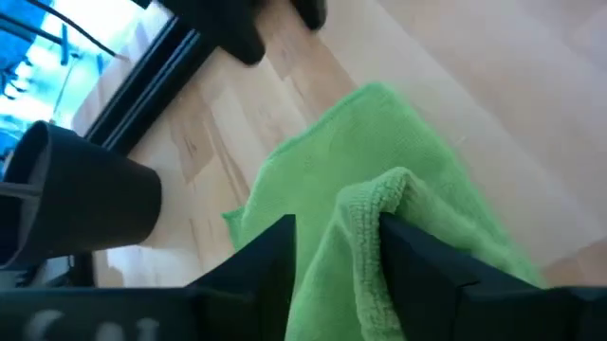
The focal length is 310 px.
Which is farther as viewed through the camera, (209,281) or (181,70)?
(181,70)

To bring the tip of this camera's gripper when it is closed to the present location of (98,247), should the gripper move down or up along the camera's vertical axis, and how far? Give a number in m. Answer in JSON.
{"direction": "down", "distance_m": 0.047}

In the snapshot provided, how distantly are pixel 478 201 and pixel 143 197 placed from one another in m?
0.275

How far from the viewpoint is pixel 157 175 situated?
1.028 ft

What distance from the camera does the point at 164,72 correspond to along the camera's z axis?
12.20 inches

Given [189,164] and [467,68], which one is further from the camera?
[189,164]

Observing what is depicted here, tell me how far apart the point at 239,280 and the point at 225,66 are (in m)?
0.264

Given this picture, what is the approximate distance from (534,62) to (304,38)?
0.151 meters

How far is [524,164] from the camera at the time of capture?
138 millimetres

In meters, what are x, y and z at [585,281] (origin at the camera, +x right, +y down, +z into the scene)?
(0.110, 0.042, 0.119)

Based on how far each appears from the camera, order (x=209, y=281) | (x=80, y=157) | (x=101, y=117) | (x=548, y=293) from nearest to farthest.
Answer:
(x=548, y=293) < (x=209, y=281) < (x=80, y=157) < (x=101, y=117)

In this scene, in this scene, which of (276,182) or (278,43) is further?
(278,43)

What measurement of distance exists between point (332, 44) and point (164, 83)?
18.5 cm

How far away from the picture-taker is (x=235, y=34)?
88mm

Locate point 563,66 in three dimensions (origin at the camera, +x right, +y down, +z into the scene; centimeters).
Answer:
(11.7, -4.9, 13.8)

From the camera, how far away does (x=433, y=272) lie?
6.6cm

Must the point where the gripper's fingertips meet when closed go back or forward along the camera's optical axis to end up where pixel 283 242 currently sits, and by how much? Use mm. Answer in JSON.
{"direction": "back", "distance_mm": 29}

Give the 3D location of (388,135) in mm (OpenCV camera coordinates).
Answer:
(46, -21, 171)

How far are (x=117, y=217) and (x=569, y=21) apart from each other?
33.3cm

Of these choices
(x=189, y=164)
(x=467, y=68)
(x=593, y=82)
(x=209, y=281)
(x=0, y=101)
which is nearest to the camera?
(x=209, y=281)

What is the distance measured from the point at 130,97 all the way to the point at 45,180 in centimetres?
15.3

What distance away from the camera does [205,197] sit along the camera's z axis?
0.863 ft

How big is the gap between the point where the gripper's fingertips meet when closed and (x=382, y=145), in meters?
0.080

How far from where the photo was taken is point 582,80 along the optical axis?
0.133m

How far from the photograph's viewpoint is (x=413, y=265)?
2.98 inches

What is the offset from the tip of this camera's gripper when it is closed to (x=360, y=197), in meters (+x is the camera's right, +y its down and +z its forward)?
(0.009, -0.011, -0.004)

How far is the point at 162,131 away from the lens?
1.073 ft
